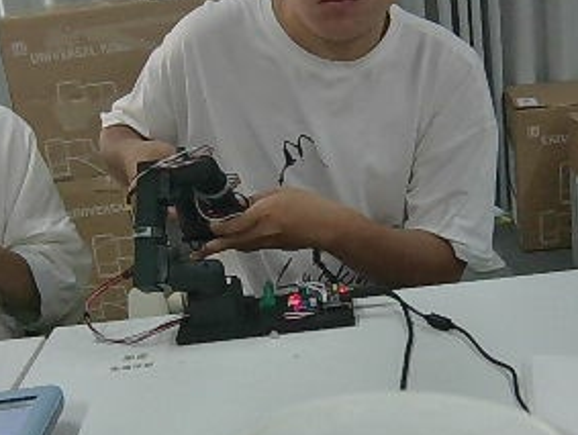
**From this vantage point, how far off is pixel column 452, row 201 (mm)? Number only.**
1377

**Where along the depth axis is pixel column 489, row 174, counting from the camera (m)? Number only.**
1.404

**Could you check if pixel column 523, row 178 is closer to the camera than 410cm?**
Yes.

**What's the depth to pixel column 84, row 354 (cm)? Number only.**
105.1

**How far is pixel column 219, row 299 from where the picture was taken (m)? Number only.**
1.051

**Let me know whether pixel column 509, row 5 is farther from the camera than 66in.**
Yes.

